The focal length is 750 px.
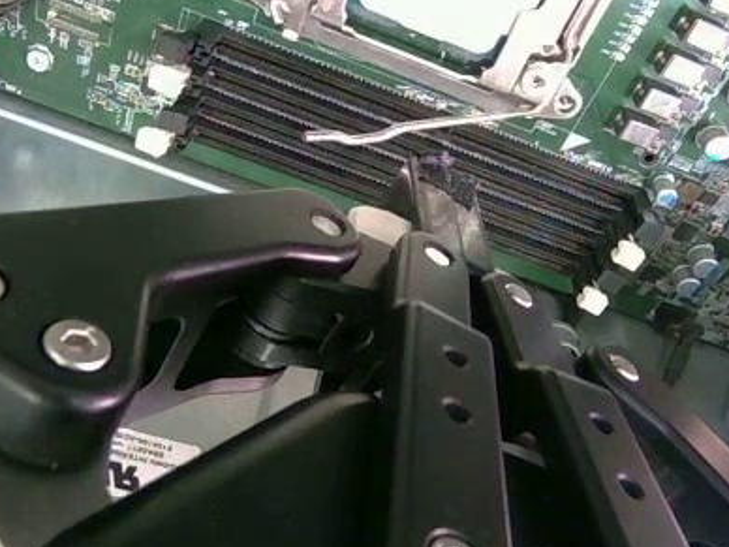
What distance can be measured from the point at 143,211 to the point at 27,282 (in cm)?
2.3

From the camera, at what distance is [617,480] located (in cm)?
8.6

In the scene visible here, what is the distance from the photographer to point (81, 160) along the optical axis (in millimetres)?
221

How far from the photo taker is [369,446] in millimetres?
84

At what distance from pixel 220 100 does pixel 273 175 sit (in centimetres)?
3.0

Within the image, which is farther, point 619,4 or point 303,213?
point 619,4

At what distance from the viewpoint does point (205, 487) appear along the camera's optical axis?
0.233 ft

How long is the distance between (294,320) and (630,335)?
17.7cm

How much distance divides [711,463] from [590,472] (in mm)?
30

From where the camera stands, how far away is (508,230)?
0.239 m

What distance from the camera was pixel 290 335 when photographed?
0.113 metres

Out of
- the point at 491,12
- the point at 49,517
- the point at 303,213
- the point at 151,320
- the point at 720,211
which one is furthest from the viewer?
the point at 720,211

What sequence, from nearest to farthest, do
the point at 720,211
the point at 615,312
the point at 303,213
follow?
1. the point at 303,213
2. the point at 720,211
3. the point at 615,312

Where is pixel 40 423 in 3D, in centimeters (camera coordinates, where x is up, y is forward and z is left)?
(-1.4, 7.0, 3.0)

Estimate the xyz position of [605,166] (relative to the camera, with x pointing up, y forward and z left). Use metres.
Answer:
(0.032, 0.223, -0.073)

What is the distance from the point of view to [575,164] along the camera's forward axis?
8.78 inches

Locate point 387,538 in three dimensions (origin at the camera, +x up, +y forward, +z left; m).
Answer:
(-0.024, 0.067, -0.002)

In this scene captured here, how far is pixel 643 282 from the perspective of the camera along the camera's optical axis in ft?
0.822

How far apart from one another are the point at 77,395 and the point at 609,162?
0.617 ft

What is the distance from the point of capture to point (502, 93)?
0.209m

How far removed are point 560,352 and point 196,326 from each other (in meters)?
0.056

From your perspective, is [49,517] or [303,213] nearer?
[49,517]

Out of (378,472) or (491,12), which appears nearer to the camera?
(378,472)
